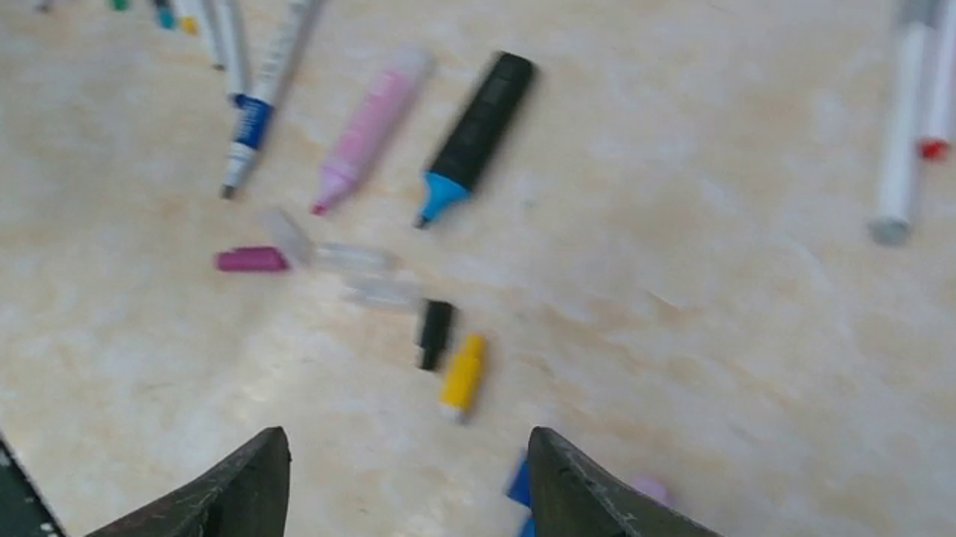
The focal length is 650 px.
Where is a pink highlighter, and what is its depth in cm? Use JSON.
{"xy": [392, 89], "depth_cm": 33.9}
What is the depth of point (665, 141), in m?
0.302
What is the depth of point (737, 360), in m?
0.274
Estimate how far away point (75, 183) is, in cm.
42.0
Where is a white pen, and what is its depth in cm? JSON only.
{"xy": [278, 65], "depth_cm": 37.0}
